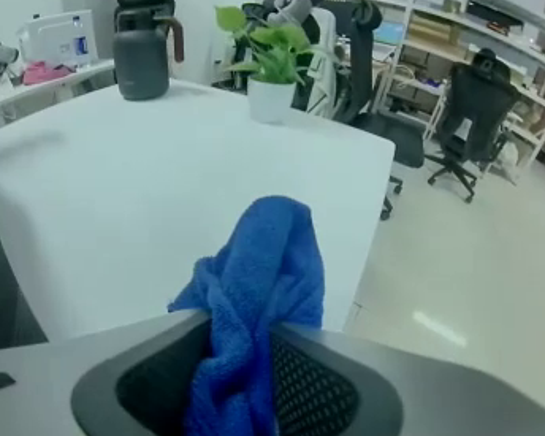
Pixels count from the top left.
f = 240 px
**Question:** depth of pixel (35, 208)
Measure in mm.
**Answer:** 222

**Question:** Order pixel (319, 203) and pixel (349, 132) by distance to the camera: which is closest?
**Answer:** pixel (319, 203)

**Question:** For this image, determine the depth of pixel (216, 232). Measure in mm.
**Answer:** 246

**Question:** What's the camera depth reading for pixel (344, 34)? Measure in mm.
**Answer:** 1931

